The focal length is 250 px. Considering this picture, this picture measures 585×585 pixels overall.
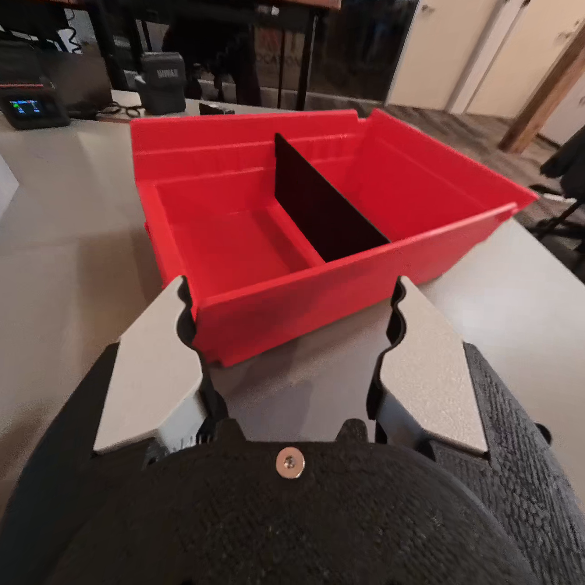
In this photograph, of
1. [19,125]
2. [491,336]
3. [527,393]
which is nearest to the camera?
[527,393]

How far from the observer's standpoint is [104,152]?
14.43 inches

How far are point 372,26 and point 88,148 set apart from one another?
3975 millimetres

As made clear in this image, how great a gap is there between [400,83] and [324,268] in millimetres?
4387

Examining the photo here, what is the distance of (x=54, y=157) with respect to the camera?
0.343 metres

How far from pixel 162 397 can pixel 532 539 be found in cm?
8.3

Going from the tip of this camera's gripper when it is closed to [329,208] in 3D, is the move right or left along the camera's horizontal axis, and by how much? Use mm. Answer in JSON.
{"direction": "right", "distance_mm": 34}

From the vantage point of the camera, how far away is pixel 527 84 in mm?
3391

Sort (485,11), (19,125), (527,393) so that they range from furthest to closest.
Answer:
(485,11), (19,125), (527,393)

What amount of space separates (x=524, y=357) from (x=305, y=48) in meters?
2.080

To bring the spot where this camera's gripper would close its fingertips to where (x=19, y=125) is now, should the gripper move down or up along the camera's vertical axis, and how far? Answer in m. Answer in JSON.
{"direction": "up", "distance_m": 0.239}

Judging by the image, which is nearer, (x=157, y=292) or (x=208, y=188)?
(x=157, y=292)

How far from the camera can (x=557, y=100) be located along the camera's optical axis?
2355 mm

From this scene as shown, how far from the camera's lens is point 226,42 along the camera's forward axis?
4.181 feet

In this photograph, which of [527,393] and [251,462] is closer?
[251,462]

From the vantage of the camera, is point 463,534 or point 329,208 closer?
point 463,534

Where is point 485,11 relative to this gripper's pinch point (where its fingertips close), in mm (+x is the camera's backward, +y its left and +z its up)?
(-2659, -2215, 3204)

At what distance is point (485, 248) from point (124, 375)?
1.337 ft

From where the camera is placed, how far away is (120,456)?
2.17 inches

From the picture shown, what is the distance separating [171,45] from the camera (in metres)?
1.436

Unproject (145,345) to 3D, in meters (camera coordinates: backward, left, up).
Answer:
(-0.083, 0.050, -0.018)

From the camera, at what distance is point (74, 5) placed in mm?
1164

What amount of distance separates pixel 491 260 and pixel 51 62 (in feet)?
2.614

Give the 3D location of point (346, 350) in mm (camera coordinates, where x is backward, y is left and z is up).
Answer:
(-211, -46, -50)

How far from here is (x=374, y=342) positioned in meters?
0.219

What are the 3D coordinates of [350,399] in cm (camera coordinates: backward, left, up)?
(-18.6, -4.4, -8.1)

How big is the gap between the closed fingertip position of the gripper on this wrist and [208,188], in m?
0.183
